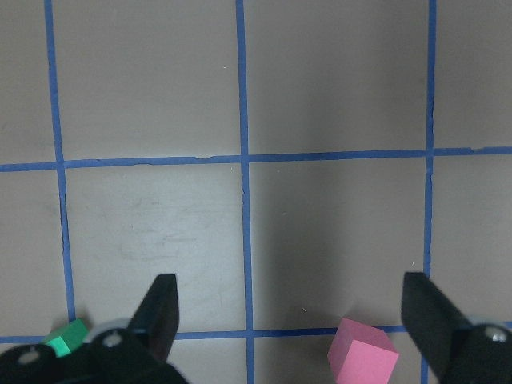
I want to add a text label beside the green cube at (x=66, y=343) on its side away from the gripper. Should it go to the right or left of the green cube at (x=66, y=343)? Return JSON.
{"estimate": "left"}

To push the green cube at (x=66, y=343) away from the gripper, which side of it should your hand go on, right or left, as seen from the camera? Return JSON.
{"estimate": "right"}

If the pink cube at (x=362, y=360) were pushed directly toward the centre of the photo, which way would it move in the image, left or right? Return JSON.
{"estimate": "left"}

